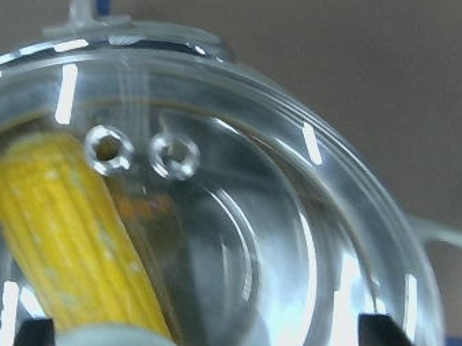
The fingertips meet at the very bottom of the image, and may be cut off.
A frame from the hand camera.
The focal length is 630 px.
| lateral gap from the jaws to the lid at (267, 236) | Right: 4 cm |
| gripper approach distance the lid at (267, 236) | 12 cm |
